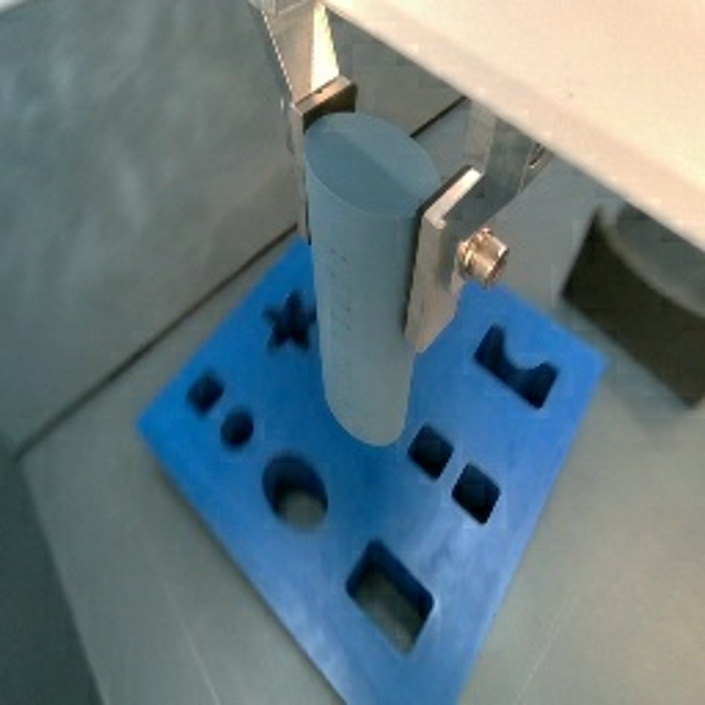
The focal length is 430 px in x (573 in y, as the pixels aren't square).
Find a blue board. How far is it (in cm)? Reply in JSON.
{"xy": [414, 549], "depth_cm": 24.4}
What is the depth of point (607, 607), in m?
0.27
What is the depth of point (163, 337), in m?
0.38
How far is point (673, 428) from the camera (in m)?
0.32
